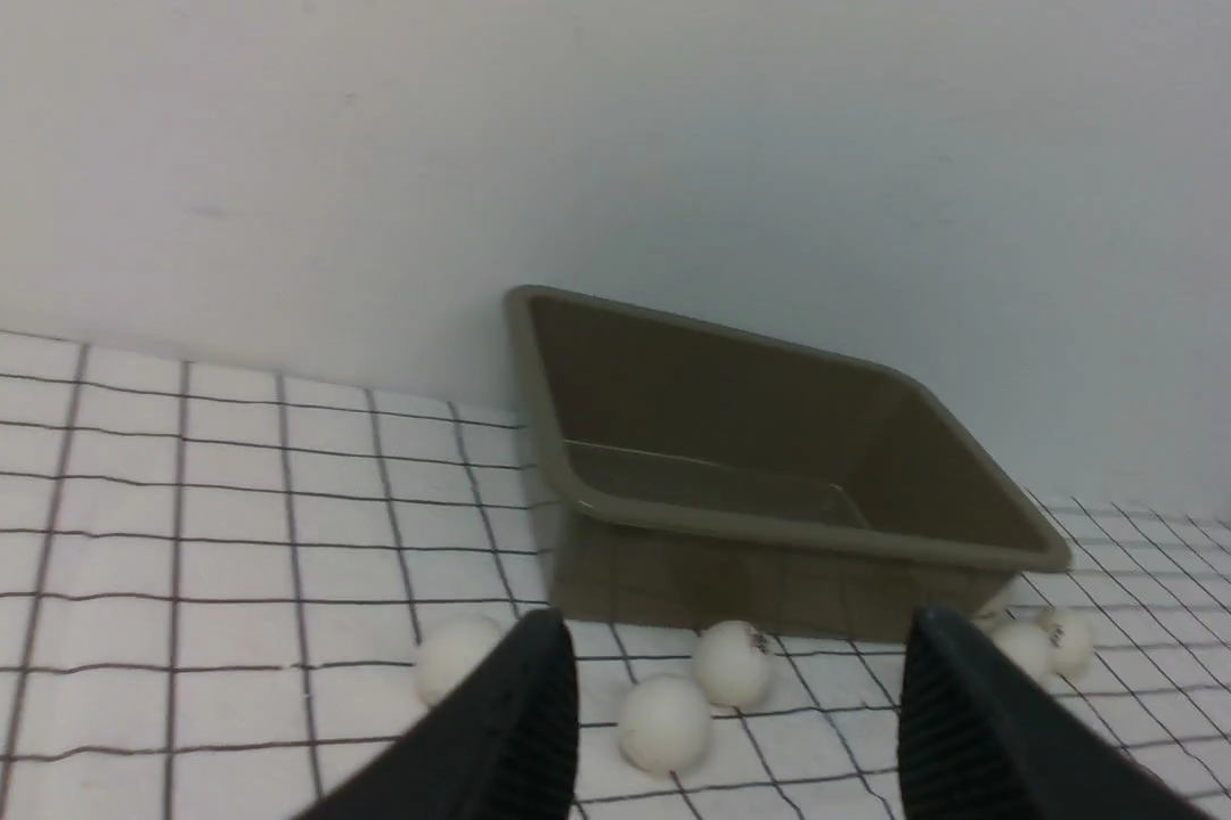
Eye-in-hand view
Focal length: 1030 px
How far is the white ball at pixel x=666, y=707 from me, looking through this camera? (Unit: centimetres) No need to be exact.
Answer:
43 centimetres.
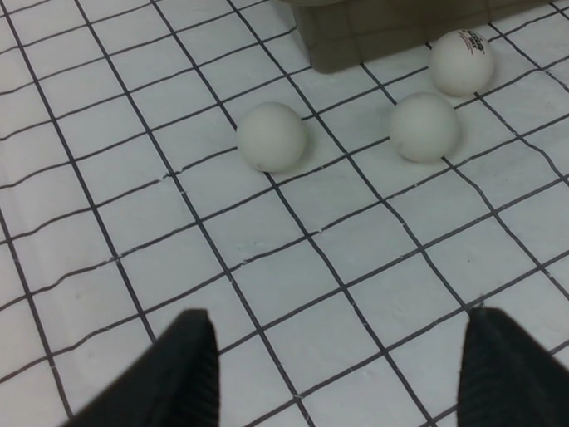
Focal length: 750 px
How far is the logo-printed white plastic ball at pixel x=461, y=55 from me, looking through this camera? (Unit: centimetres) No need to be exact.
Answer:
45 centimetres.
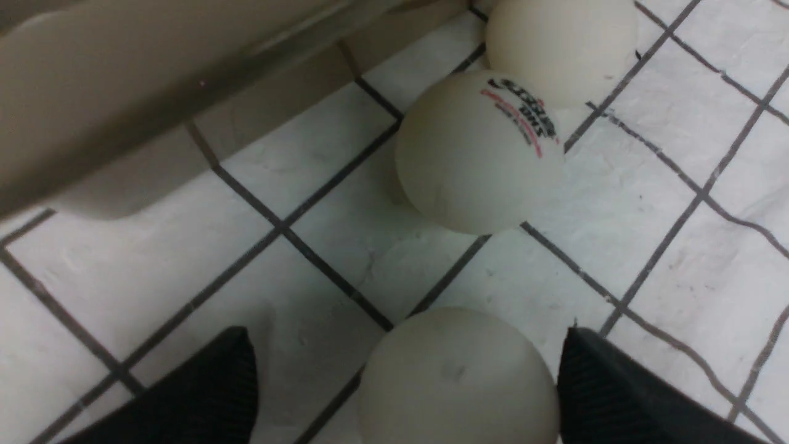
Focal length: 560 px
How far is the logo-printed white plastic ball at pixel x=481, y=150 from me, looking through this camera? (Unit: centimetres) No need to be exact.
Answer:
12 centimetres.
